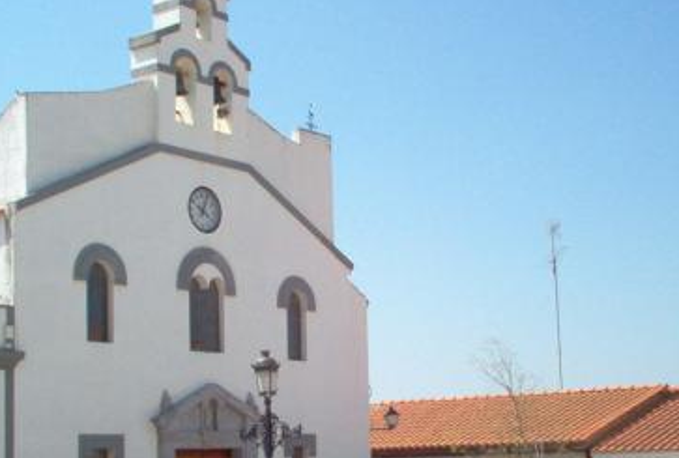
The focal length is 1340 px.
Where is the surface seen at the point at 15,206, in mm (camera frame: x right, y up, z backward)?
(-5321, 369, -22106)

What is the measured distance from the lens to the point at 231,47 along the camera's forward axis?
26925 mm

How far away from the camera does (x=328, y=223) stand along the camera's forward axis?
2912 cm

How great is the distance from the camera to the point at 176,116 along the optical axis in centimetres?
2570

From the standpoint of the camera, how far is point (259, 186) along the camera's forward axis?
88.9 feet

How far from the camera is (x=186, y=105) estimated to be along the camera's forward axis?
26065 mm

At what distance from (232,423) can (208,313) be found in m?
2.15

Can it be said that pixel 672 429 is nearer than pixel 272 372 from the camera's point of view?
No

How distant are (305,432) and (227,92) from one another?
23.1ft

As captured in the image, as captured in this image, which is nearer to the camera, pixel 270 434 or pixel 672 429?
pixel 270 434

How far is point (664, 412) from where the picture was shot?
94.2 feet

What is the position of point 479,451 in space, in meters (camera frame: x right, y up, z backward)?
(3.09, -4.90, -29.43)

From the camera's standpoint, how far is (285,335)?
89.0 feet

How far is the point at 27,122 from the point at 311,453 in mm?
9015

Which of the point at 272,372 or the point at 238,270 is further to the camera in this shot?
the point at 238,270

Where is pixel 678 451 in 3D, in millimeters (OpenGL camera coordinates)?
(6588, -4331, -25997)

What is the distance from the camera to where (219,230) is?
26.0m

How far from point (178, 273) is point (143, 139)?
2.58m

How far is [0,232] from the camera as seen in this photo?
73.2 ft

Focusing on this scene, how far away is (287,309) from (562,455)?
6508 mm

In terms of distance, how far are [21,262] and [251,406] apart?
5.67 m
